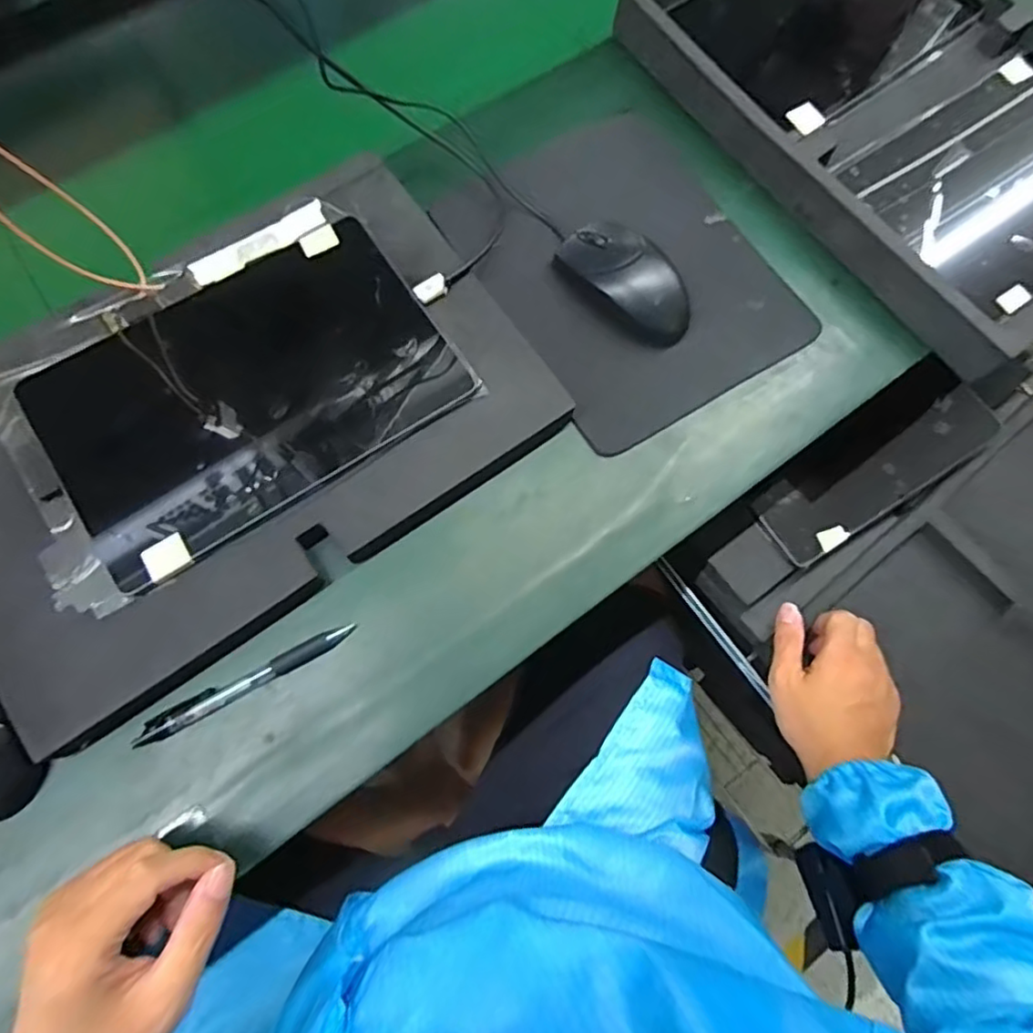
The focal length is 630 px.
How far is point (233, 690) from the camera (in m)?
0.38
